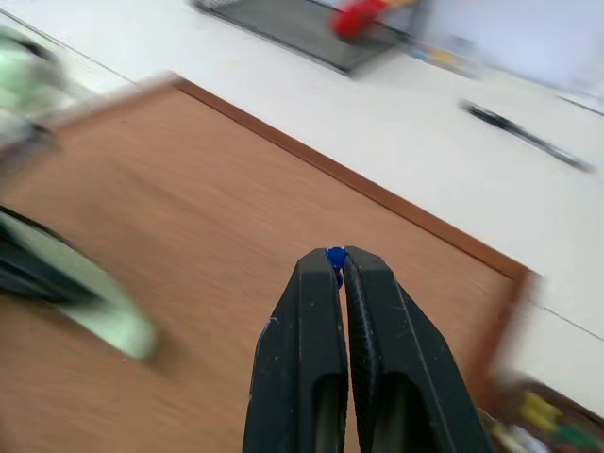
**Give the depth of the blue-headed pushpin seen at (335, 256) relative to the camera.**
around 9.2 cm

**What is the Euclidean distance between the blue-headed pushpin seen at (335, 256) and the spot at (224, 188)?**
around 20.4 cm

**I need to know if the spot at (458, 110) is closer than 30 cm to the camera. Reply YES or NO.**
NO

